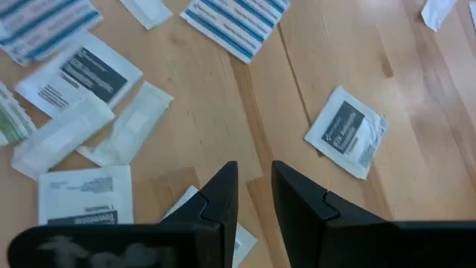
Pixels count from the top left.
**Is the white packet at (x=347, y=130) small enough across to fit a 100mm opening?**
Yep.

**how far the white packet at (x=347, y=130) from the blue-striped strip at (x=222, y=34)
Measure in millimeters. Just the number.**
117

